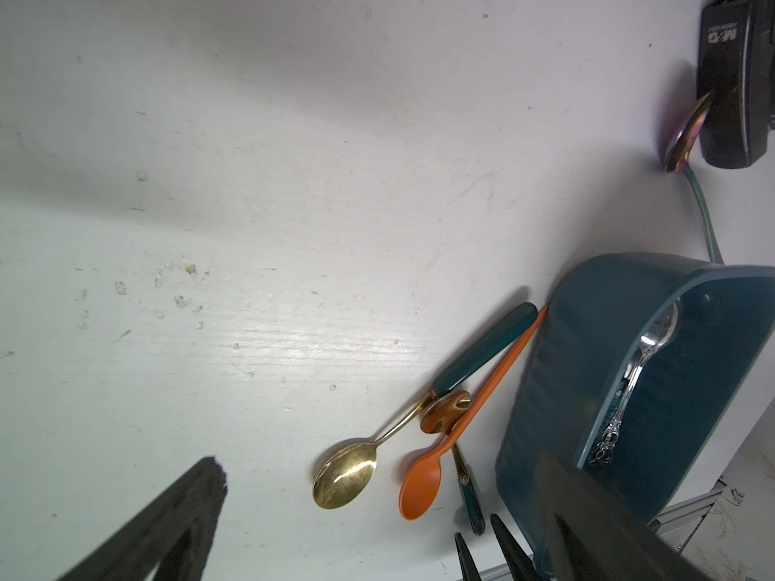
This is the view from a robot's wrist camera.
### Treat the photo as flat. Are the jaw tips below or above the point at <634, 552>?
In the photo, the jaw tips are above the point at <634, 552>.

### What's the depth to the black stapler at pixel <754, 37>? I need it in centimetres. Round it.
About 18cm.

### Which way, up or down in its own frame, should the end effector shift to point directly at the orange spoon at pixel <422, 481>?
You'd move down.

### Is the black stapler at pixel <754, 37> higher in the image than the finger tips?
Yes.

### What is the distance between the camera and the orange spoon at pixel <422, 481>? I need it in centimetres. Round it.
Roughly 25cm from the viewpoint.

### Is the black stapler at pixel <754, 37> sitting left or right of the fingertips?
Pretty sure it's right.

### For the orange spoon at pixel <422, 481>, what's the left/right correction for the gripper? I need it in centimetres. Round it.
3cm right.

